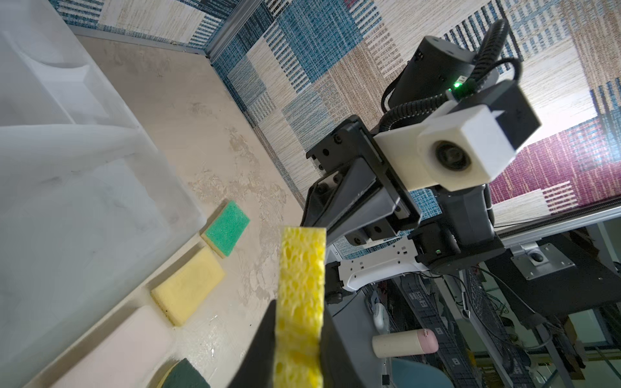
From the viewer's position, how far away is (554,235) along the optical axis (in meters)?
0.69

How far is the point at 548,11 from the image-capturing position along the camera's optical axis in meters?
0.50

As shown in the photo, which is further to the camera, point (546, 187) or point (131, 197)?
point (546, 187)

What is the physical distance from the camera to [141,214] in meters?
0.19

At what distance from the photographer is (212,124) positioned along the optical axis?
24.16 inches

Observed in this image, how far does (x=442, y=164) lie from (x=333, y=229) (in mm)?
77

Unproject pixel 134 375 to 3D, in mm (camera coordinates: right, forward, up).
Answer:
(-218, 286, -232)

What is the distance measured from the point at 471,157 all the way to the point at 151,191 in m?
0.25

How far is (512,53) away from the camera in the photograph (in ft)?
1.78

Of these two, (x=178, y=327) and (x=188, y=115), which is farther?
(x=188, y=115)

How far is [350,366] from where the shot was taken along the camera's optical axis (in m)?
0.06

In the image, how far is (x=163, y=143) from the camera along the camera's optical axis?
1.531ft

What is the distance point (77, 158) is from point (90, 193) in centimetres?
2.6

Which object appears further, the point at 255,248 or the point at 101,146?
the point at 255,248

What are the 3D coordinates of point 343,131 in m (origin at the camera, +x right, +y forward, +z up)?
(0.034, 0.169, 0.042)

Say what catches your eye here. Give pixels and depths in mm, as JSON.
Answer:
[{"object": "sponge", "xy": [301, 285], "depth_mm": 77}]

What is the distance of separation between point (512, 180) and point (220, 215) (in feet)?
2.77

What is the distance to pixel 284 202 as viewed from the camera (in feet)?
2.41
